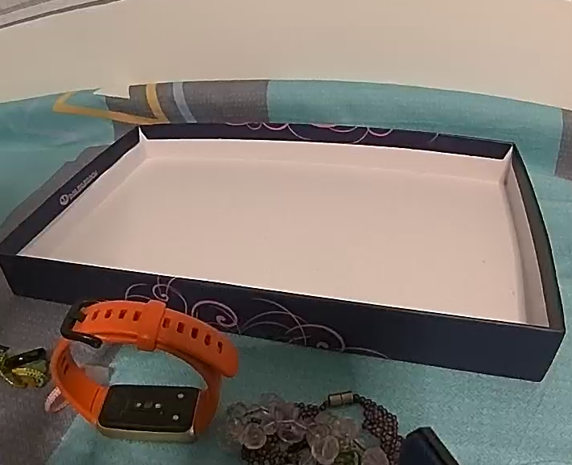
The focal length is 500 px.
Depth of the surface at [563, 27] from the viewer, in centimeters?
33.3 centimeters.

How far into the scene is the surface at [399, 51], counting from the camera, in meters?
0.389 meters.

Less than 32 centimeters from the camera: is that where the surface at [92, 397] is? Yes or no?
Yes.

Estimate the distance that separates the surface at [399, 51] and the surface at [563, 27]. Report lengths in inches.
5.7 inches.

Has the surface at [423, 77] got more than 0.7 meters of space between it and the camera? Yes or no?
No.

